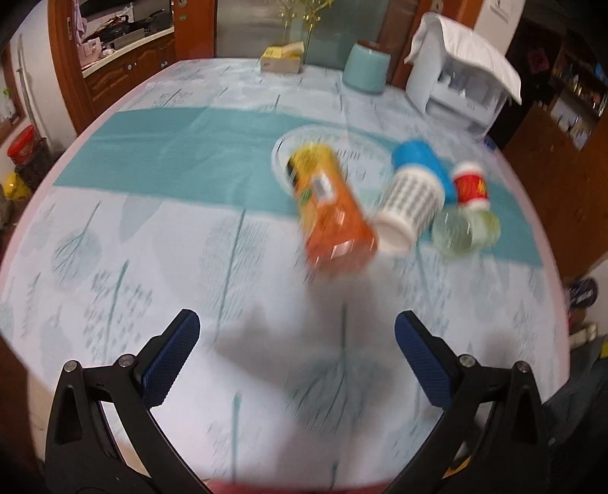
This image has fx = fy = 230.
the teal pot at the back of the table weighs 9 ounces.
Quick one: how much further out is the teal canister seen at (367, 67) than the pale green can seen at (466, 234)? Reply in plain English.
246 mm more distance.
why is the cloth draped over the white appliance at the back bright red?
the cloth on top of that appliance is actually white, not red.
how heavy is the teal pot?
9 ounces
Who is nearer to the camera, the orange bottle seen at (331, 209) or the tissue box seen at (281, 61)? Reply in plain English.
Going with the orange bottle.
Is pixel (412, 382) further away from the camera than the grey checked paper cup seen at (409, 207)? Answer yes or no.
no
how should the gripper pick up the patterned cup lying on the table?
close the fingers gently around its sides so it doesn't get crushed.
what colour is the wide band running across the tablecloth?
teal
